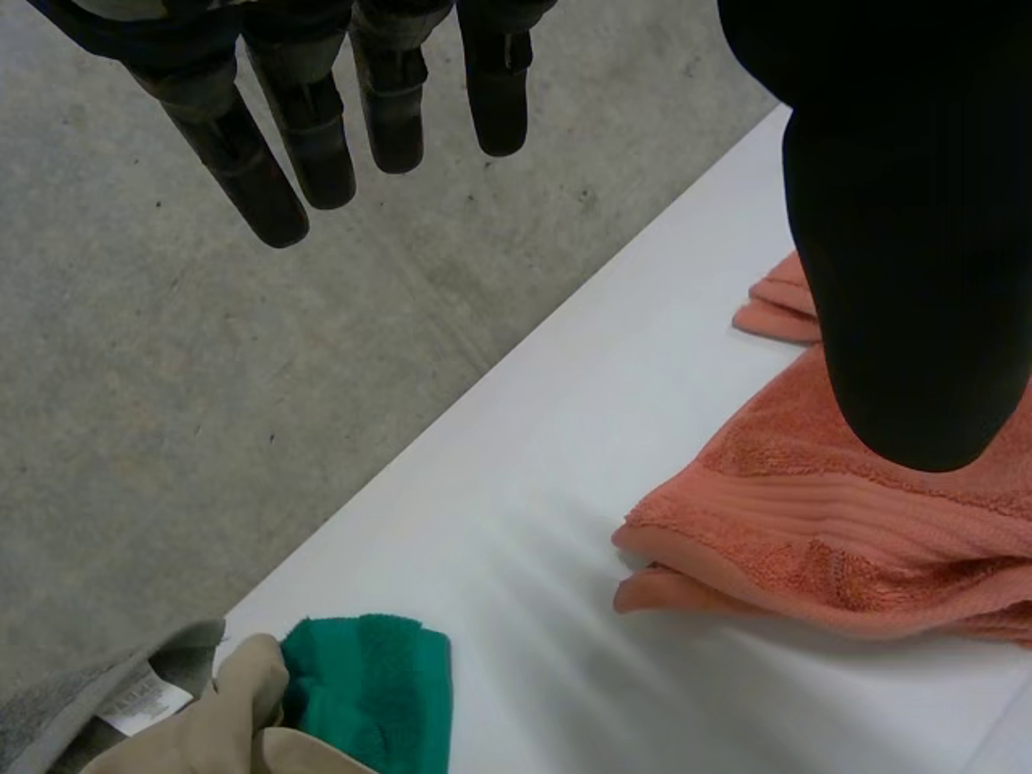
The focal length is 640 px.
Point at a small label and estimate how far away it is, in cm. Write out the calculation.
Position in the image: (145, 700)
Endpoints: (122, 732), (164, 683)
Size in pixels = √((164 − 122)² + (732 − 683)²) = 65 px
Physical size ≈ 3.6 cm
Depth = focal length × physical size ÷ size in pixels = 640 × 3.6 ÷ 65 = 35.4 cm
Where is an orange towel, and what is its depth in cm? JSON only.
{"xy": [790, 523], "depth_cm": 26.5}
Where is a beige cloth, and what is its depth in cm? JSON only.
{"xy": [223, 734], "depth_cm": 24.5}
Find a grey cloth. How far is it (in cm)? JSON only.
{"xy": [52, 732], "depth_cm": 33.0}
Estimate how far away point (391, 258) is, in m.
0.633
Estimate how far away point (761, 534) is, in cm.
26.9
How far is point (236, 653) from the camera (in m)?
0.374
